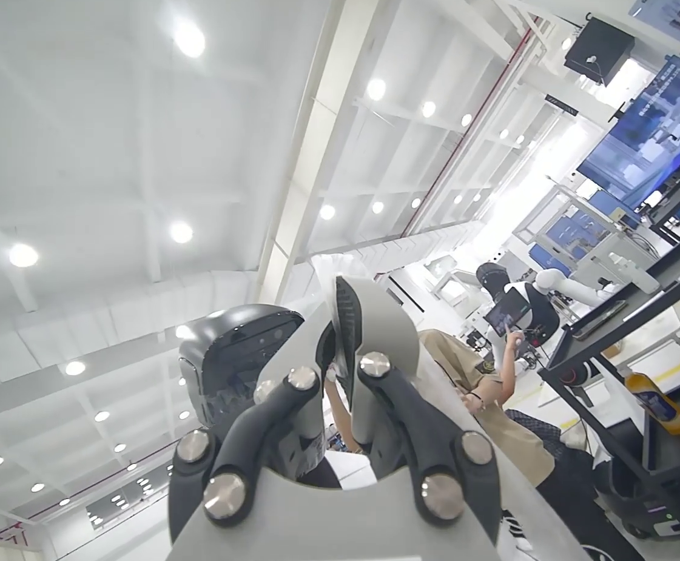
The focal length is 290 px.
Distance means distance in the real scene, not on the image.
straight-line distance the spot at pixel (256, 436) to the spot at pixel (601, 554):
110.9 centimeters
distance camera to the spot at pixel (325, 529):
5.4 centimeters
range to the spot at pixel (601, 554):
63.3 centimeters
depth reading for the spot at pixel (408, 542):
5.1 centimeters
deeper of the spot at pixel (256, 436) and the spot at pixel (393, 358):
the spot at pixel (393, 358)
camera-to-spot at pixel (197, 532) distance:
5.4 centimeters
